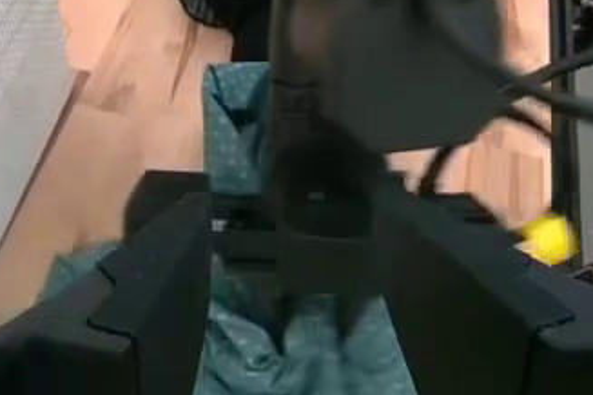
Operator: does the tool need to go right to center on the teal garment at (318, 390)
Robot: Yes.
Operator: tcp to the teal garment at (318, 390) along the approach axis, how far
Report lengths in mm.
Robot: About 141 mm.
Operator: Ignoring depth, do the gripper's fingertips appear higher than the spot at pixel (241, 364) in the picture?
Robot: Yes.
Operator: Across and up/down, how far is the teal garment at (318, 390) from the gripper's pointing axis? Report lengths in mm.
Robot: 31 mm right / 181 mm down.
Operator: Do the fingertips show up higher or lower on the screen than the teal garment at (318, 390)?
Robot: Higher.
